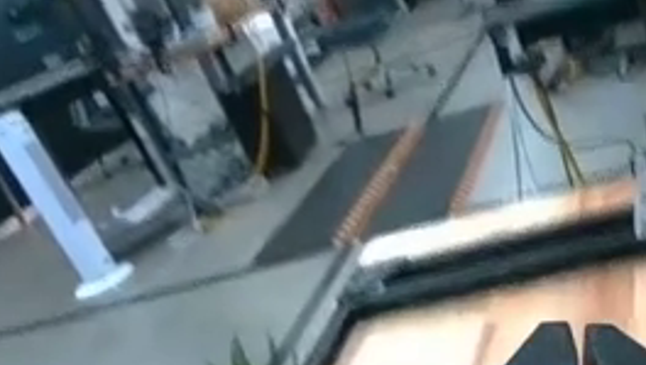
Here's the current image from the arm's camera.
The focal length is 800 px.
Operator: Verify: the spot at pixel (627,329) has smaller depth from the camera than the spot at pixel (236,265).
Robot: yes
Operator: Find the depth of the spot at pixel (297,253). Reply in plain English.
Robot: Along the camera's viewing axis, the spot at pixel (297,253) is 11.5 feet out.
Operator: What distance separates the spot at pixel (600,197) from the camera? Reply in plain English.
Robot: The spot at pixel (600,197) appears at a camera distance of 2.5 feet.
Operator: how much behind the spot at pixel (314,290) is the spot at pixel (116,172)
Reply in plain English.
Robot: The front-to-back separation from the spot at pixel (314,290) back to the spot at pixel (116,172) is 7.3 feet.
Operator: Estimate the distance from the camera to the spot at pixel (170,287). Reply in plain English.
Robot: The distance from the camera to the spot at pixel (170,287) is 12.4 feet.
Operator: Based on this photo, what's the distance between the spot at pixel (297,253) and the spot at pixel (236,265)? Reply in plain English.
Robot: The estimated distance from the spot at pixel (236,265) to the spot at pixel (297,253) is 1.1 feet.
